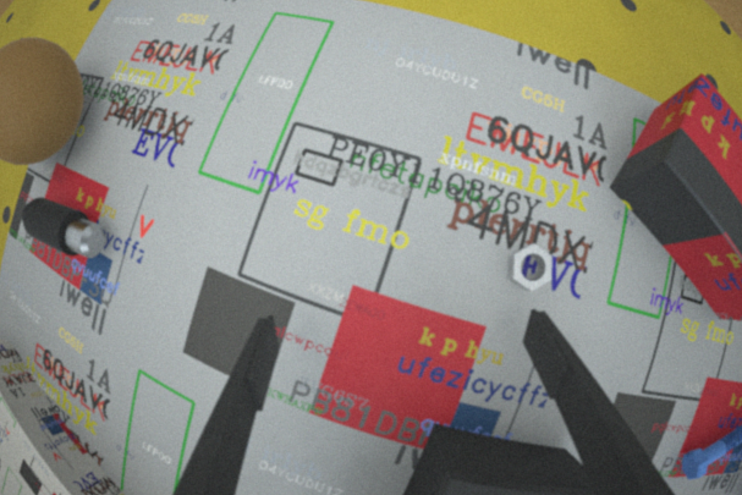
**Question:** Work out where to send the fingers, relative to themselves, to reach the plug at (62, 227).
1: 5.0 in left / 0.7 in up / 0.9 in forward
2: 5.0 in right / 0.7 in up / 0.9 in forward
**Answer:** 1

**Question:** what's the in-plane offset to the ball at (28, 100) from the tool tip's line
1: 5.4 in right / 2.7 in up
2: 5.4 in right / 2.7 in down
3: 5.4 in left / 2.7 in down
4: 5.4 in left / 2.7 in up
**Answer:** 4

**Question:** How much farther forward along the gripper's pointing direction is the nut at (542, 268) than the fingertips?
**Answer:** 0.8 in

